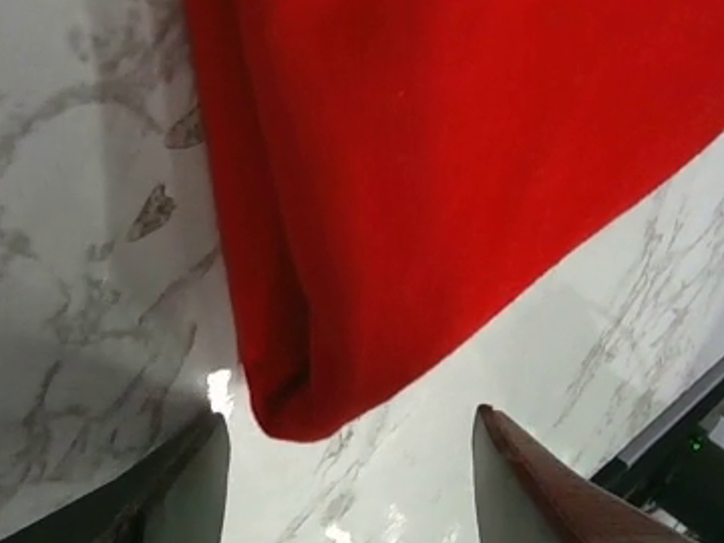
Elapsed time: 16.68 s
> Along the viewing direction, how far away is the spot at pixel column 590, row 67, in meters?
0.145m.
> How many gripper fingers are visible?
Two gripper fingers are visible.
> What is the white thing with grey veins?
It is a marble-patterned surface.
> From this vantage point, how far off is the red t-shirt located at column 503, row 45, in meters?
0.120m.
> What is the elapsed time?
16.68 s
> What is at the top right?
A piece of red fabric
